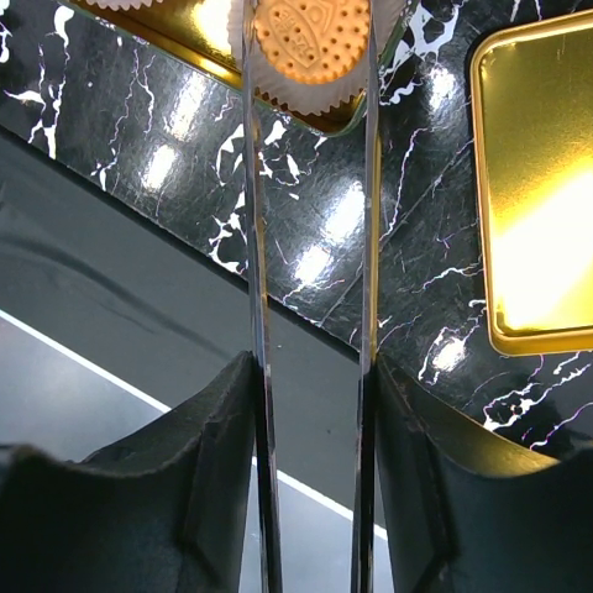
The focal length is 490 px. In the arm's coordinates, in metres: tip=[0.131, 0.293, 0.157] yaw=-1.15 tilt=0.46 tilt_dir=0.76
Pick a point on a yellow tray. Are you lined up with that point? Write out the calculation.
Yellow tray: at (591, 105)
Where the gripper would land: (358, 229)
Gap right in the picture ≈ 0.112 m
Gap up in the picture ≈ 0.067 m
Picture right, in the arm's axes = (cos(yaw), sin(yaw)) = (cos(-1.15), sin(-1.15)) = (0.408, -0.913)
Picture up, in the arm's axes = (-sin(yaw), cos(yaw)) = (0.913, 0.408)
Move = gap right · picture right + gap up · picture up = 0.112 · (0.408, -0.913) + 0.067 · (0.913, 0.408) = (0.107, -0.075) m
Goal = tip + move = (0.131, 0.293) + (0.107, -0.075) = (0.238, 0.218) m
Distance to move = √(0.107² + (-0.075)²) = 0.131 m
Lined up (within 0.02 m)? 0.131 ≥ 0.02, so no
